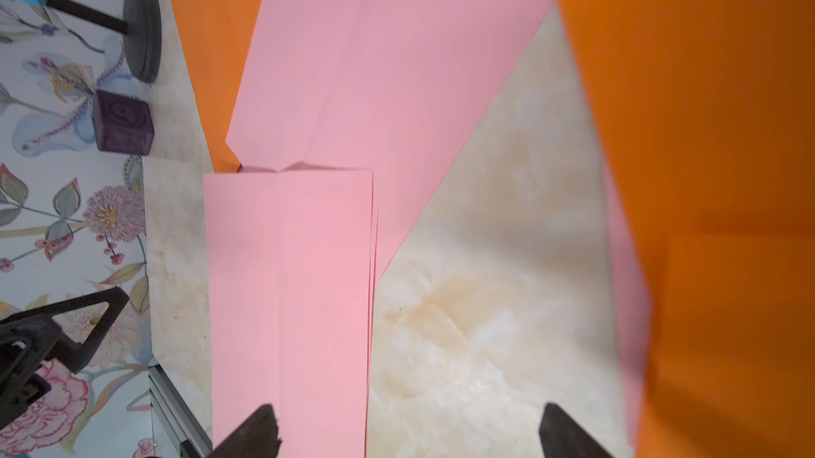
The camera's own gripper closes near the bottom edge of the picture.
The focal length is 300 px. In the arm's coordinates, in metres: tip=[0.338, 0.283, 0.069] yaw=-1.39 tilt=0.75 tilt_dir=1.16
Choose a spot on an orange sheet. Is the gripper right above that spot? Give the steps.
Orange sheet: pixel (742, 451)
Going straight down, the gripper lands at: (485, 364)
Error right in the image ≈ 0.081 m
Error up in the image ≈ -0.002 m
Image right, in the arm's axes = (cos(yaw), sin(yaw)) = (cos(-1.39), sin(-1.39)) = (0.180, -0.984)
Image up, in the arm's axes = (-sin(yaw), cos(yaw)) = (0.984, 0.180)
Move = error right × image right + error up × image up = 0.081 × (0.180, -0.984) + (-0.002) × (0.984, 0.180) = (0.013, -0.080) m
New position = tip + move = (0.338, 0.283) + (0.013, -0.080) = (0.351, 0.203) m
Length of the move = √(0.013² + (-0.080)²) = 0.081 m
Lined up (within 0.02 m)? 0.081 ≥ 0.02, so no
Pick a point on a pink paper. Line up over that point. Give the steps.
Pink paper: pixel (288, 223)
Going straight down, the gripper lands at: (485, 364)
Error right in the image ≈ -0.158 m
Error up in the image ≈ 0.063 m
Image right, in the arm's axes = (cos(yaw), sin(yaw)) = (cos(-1.39), sin(-1.39)) = (0.180, -0.984)
Image up, in the arm's axes = (-sin(yaw), cos(yaw)) = (0.984, 0.180)
Move = error right × image right + error up × image up = -0.158 × (0.180, -0.984) + 0.063 × (0.984, 0.180) = (0.034, 0.167) m
New position = tip + move = (0.338, 0.283) + (0.034, 0.167) = (0.372, 0.450) m
Length of the move = √(0.034² + 0.167²) = 0.170 m
Lined up to begin with (within 0.02 m)? 0.170 ≥ 0.02, so no
